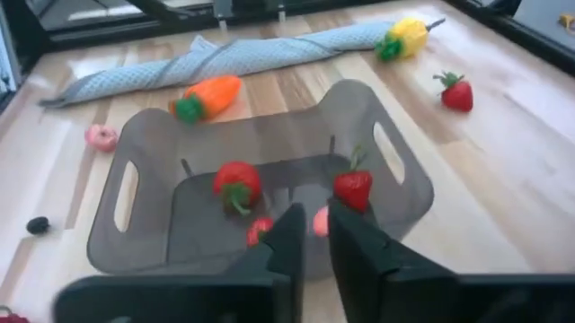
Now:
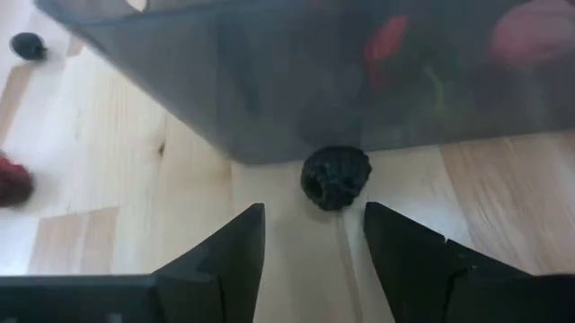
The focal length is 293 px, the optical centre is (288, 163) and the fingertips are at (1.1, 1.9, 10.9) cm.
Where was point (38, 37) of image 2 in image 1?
[46, 218]
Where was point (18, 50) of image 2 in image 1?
[30, 229]
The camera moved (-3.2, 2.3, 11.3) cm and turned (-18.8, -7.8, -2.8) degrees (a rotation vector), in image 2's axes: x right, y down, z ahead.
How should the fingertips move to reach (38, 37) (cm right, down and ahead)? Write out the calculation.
Match in image 1: (46, 218)
Lens distortion: small
Without the rotation = (46, 218) rotated by (18.8, 7.8, 2.8) degrees = (107, 110)
Disparity in y = 110 - 37 = 73 px
Pixels from centre = 110 - 163 = -53 px
Depth = (focal length · move down - pixels from centre · move ahead) / disparity = (293 · 2.3 - (-53) · 11.3) / 73 = (673.9 - (-598.9)) / 73 = 1272.8 / 73 = 17.4 cm
Right of the camera ≈ -15.1 cm
Down from the camera ≈ -7.6 cm
Offset = (right, down, depth) - fingertips = (-15.1, -7.6, 17.4) - (1.1, 1.9, 10.9) = (-16.2, -9.5, 6.5) cm
Between the fingers? no
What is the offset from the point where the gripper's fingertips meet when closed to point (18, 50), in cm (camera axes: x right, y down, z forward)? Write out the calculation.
Match in image 1: (30, 229)
Lens distortion: small
Without the rotation = (30, 229) rotated by (18.8, 7.8, 2.8) degrees = (96, 120)
Disparity in x = 96 - 18 = 78 px
Pixels from centre = 96 - 288 = -192 px
Depth = (focal length · move right - pixels from centre · move ahead) / disparity = (293 · (-3.2) - (-192) · 11.3) / 78 = (-937.6 - (-2169.6)) / 78 = 1232 / 78 = 15.8 cm
Right of the camera ≈ -14.7 cm
Down from the camera ≈ -6.2 cm
Offset = (right, down, depth) - fingertips = (-14.7, -6.2, 15.8) - (1.1, 1.9, 10.9) = (-15.8, -8.1, 4.9) cm
Between the fingers? no
